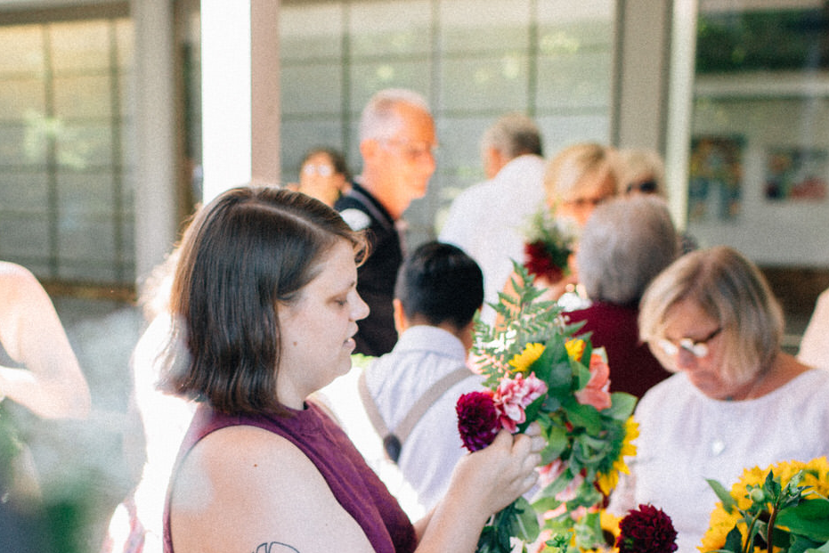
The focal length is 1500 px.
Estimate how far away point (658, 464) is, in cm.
230.6
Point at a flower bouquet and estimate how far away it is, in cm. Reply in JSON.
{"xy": [554, 408], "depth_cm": 170.4}
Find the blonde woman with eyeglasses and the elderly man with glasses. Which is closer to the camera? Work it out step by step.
Blonde woman with eyeglasses: at (732, 396), depth ≈ 227.3 cm
Elderly man with glasses: at (386, 201), depth ≈ 331.4 cm
Compare the depths: 227.3 < 331.4
Closer: blonde woman with eyeglasses
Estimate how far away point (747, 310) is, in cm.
223.2
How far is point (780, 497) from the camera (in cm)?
139.2
